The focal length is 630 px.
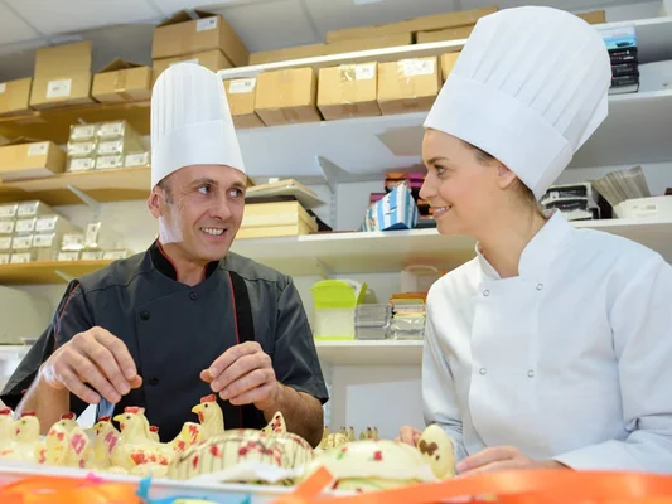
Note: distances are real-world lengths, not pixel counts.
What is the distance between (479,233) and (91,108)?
8.25 ft

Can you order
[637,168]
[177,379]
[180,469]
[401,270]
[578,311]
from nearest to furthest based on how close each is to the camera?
[180,469] < [578,311] < [177,379] < [637,168] < [401,270]

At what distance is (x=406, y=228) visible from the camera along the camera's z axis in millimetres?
2347

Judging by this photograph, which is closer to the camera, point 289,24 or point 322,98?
point 322,98

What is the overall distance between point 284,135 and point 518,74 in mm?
1516

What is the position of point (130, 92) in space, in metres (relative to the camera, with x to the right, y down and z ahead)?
(-0.97, -0.75, 2.96)

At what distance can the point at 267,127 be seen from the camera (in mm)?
2564

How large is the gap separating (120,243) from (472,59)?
2.47 m

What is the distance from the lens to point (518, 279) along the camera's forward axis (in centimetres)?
111

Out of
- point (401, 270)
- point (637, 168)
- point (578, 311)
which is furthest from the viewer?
point (401, 270)

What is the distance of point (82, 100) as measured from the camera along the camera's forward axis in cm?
307

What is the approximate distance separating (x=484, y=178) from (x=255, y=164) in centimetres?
185

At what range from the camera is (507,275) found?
118 centimetres

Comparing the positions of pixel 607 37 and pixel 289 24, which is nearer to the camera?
pixel 607 37

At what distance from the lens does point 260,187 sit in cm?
257

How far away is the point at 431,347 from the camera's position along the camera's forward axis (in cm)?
129

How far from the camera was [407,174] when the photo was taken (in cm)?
265

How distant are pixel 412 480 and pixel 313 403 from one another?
3.01ft

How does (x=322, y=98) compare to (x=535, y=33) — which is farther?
(x=322, y=98)

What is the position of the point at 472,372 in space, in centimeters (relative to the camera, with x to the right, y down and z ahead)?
(24, 21, 112)

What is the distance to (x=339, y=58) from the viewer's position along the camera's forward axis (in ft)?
8.33

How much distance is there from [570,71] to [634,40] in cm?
128

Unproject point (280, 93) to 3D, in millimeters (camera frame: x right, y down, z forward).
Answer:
(-221, -630, 2511)
